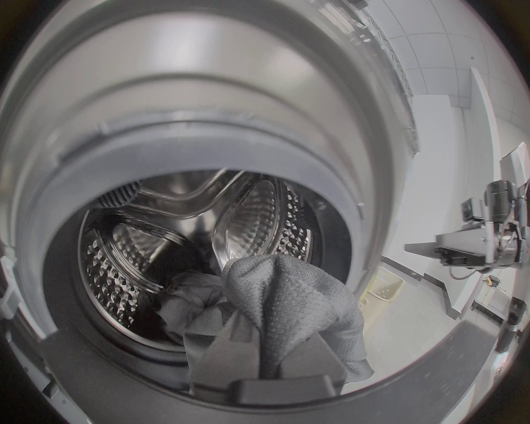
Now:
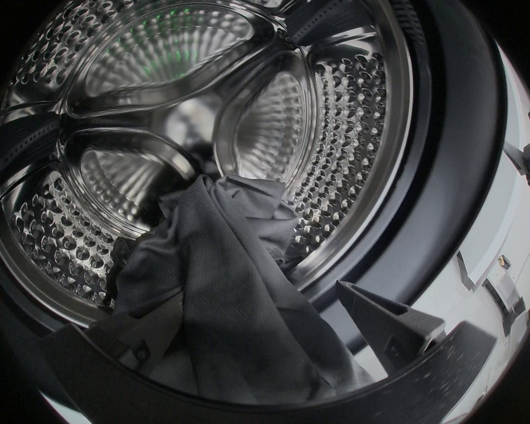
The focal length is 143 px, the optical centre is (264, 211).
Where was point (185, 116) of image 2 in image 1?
[195, 222]
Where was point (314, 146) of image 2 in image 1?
[280, 232]
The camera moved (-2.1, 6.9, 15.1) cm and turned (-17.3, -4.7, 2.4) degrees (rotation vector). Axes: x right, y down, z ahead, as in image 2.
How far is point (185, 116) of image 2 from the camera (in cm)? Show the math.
Same point in image 1: (195, 222)
Lens distortion: too large to triangulate
Estimated depth ≈ 16.3 cm
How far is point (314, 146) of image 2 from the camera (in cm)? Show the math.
Same point in image 1: (280, 232)
Lens distortion: too large to triangulate
Estimated depth ≈ 28.1 cm
